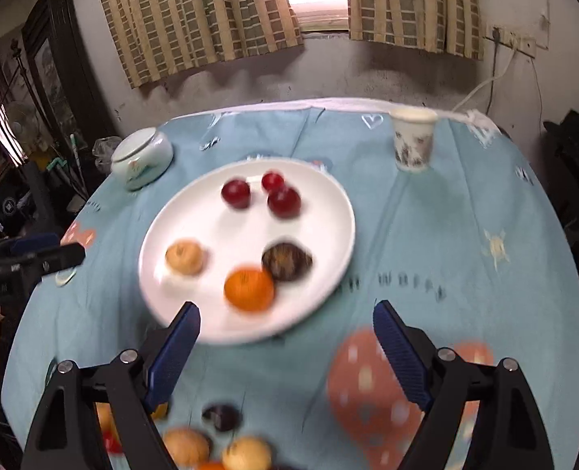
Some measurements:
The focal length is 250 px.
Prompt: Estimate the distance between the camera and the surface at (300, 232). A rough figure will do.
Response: It's 283 mm away.

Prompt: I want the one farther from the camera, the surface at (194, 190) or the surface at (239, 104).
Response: The surface at (239, 104) is further away.

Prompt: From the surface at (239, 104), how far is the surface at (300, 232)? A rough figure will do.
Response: They're about 986 mm apart.

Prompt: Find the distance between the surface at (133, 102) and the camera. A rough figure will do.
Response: I'd say 1097 mm.

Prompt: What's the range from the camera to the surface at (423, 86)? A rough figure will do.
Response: Depth: 742 mm.

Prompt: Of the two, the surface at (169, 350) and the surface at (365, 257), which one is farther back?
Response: Probably the surface at (365, 257).

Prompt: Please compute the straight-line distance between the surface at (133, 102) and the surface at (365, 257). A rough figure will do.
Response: It comes to 1521 mm.

